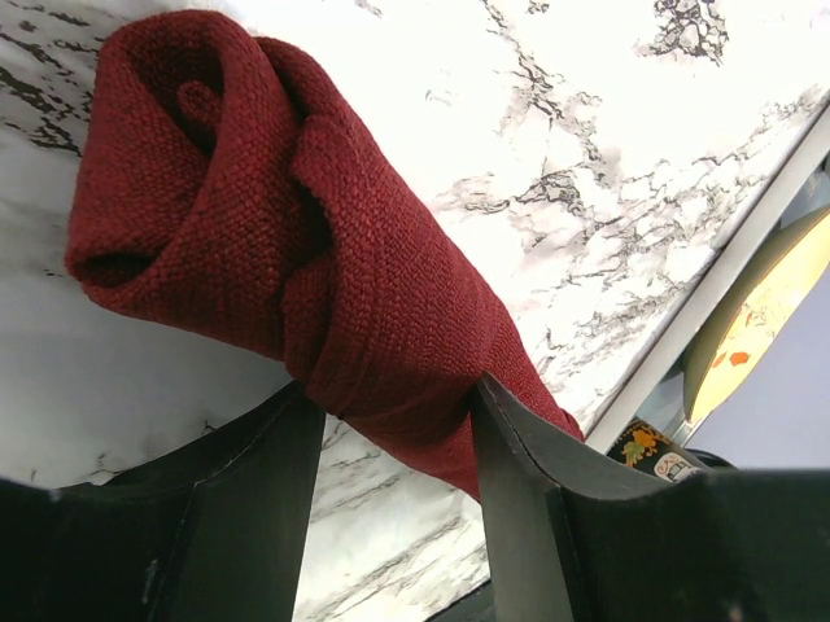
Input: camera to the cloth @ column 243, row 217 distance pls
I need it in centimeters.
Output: 7.7
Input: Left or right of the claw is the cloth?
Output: left
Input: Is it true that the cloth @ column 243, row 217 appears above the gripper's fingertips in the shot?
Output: yes
